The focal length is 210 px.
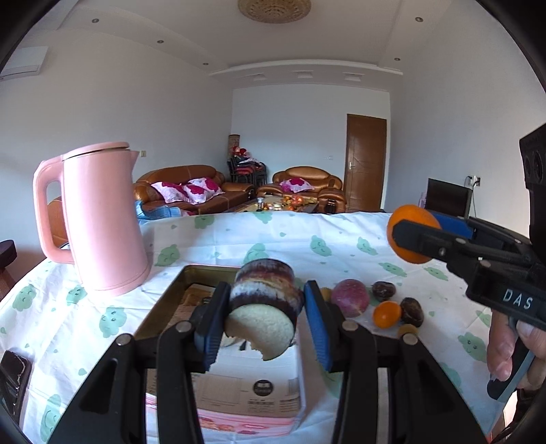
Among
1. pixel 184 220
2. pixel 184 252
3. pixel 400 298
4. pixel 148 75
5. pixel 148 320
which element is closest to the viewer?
pixel 148 320

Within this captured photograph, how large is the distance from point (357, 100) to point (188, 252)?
184.84 inches

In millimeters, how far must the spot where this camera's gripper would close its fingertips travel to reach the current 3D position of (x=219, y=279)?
173

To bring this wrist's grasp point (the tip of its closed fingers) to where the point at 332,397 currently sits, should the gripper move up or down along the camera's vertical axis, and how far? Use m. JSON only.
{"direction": "down", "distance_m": 0.114}

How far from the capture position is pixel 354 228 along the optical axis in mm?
489

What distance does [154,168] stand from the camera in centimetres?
262.9

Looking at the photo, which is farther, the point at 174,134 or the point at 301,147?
the point at 301,147

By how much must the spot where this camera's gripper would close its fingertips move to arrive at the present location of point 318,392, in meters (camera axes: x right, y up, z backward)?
(0.047, -0.111, -0.015)

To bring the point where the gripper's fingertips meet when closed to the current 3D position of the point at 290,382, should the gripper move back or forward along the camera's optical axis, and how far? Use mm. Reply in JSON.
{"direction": "forward", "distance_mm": 28}

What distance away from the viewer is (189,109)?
303.9 centimetres

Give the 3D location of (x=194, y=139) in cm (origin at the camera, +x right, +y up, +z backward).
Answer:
(-131.0, 169.9, -334.2)

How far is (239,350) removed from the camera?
0.195m

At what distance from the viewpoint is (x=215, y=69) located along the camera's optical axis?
10.032 ft

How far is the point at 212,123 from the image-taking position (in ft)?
12.315

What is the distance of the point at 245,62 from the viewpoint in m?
2.899

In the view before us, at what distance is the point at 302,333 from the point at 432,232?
0.184m

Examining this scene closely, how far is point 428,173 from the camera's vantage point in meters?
2.011

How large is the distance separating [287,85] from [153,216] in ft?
13.765

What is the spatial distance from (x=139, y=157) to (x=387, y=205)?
4500 mm

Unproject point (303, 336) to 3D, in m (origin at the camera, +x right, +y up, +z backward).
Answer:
(0.042, -0.119, -0.220)

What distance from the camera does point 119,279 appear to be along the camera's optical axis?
0.841ft

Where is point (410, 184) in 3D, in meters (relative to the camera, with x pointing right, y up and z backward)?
(2.230, 0.758, -2.633)

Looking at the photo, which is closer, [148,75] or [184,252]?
[184,252]

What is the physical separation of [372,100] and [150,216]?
15.069 ft

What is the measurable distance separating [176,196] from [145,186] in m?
0.442

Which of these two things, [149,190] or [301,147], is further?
[301,147]

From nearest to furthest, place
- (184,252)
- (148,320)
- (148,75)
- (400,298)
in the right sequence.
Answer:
(148,320), (400,298), (184,252), (148,75)
